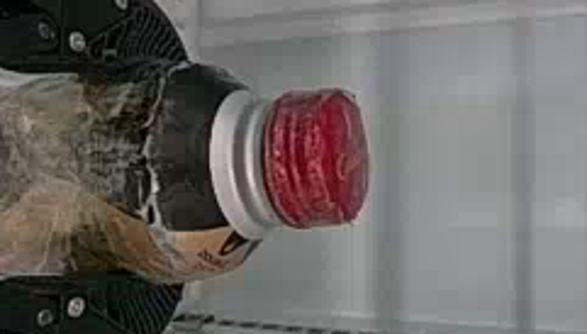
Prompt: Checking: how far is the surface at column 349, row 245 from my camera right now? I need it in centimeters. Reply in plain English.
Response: The distance between the lens and the surface at column 349, row 245 is 32.7 centimeters.

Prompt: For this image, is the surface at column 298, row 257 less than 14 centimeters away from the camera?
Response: No.

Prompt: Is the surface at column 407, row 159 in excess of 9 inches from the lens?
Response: Yes.

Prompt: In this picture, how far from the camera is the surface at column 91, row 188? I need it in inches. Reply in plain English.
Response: In camera coordinates, the surface at column 91, row 188 has a depth of 5.3 inches.

